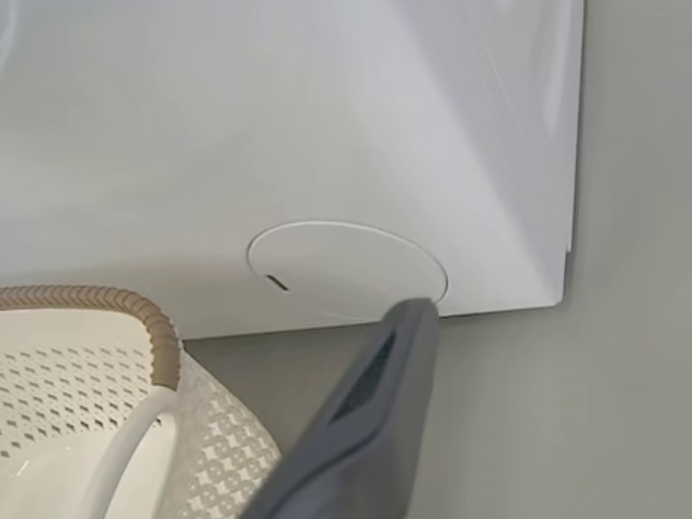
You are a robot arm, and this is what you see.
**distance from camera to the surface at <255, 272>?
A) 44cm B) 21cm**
A)

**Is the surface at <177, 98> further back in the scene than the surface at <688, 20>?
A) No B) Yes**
A)

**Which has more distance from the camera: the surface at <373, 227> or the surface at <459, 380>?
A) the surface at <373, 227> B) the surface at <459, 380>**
B)

